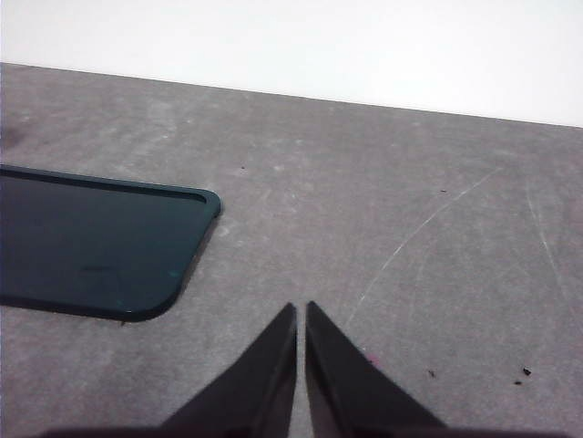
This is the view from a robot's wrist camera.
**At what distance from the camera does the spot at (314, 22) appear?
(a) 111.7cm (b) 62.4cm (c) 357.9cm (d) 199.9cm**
b

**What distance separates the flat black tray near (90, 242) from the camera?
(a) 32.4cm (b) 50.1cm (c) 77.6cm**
a

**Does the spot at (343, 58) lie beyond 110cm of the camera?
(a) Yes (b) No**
b

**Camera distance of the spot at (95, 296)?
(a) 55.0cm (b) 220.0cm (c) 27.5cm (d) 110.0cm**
c

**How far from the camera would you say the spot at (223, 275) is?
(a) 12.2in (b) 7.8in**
a

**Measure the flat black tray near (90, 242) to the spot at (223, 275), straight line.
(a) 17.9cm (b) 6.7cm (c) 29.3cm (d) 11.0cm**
d

